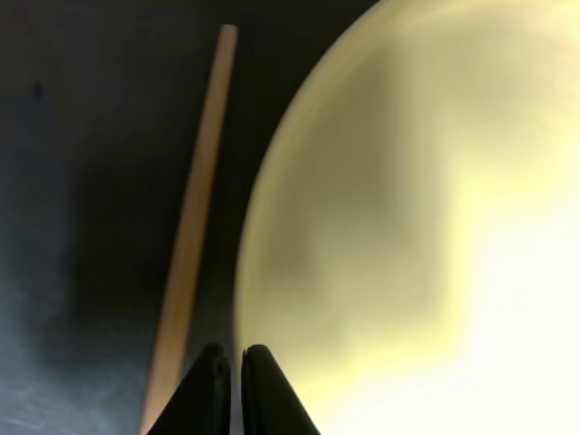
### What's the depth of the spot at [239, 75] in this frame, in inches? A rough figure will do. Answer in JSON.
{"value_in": 5}

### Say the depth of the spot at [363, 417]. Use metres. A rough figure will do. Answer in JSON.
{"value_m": 0.14}

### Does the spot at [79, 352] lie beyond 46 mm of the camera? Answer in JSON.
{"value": true}

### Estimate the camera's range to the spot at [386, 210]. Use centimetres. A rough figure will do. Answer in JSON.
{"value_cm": 13}

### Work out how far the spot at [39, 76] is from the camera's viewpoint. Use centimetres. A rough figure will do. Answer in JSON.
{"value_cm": 10}

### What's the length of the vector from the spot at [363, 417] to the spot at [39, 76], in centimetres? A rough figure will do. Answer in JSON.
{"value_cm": 12}

